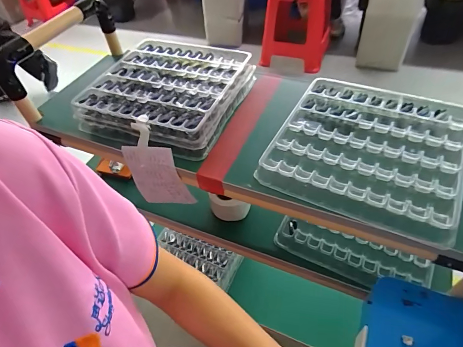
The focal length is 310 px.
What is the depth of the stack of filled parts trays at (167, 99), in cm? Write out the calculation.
Endpoints: (72, 100), (243, 99)
Actual size ~ 32.2 cm
Apparent size = sqrt((243 - 72)**2 + (100 - 99)**2) = 171 px
Depth = focal length * actual size / apparent size = 310 * 32.2 / 171 = 58.4 cm
